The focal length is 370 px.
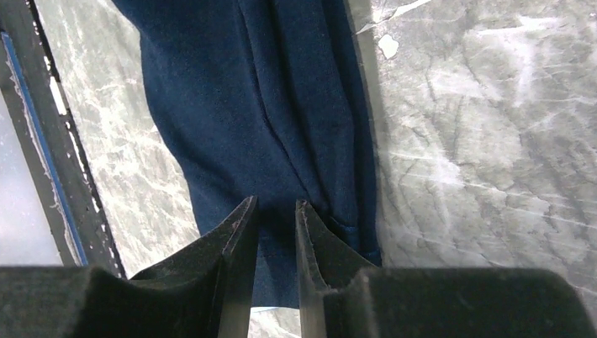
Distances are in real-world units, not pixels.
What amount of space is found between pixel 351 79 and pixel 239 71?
5.0cm

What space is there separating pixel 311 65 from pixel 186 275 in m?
0.089

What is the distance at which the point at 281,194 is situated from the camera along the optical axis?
15.4 centimetres

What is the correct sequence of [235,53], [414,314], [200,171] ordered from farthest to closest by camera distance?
[200,171] → [235,53] → [414,314]

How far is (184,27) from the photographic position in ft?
0.511

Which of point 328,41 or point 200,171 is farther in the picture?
point 200,171

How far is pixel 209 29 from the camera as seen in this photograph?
0.503 ft

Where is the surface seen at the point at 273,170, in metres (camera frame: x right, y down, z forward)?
(-0.010, 0.000, 0.153)

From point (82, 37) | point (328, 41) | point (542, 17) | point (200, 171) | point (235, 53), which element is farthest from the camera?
point (82, 37)

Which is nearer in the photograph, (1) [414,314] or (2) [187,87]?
(1) [414,314]

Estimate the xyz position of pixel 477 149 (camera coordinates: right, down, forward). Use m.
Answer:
(0.055, -0.006, 0.113)

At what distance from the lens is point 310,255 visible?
88mm

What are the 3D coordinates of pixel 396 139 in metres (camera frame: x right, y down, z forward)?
(0.034, -0.010, 0.127)

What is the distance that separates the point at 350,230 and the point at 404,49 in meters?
0.067

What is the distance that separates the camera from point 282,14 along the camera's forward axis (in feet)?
0.441

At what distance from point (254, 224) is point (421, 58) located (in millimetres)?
80

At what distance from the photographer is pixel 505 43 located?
0.101 meters

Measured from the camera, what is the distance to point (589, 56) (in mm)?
92

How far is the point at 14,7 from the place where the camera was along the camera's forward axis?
29.0 centimetres

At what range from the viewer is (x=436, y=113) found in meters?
0.117

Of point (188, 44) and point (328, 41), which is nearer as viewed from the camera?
point (328, 41)

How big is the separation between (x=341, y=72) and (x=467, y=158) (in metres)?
0.051

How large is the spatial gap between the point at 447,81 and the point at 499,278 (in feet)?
0.300
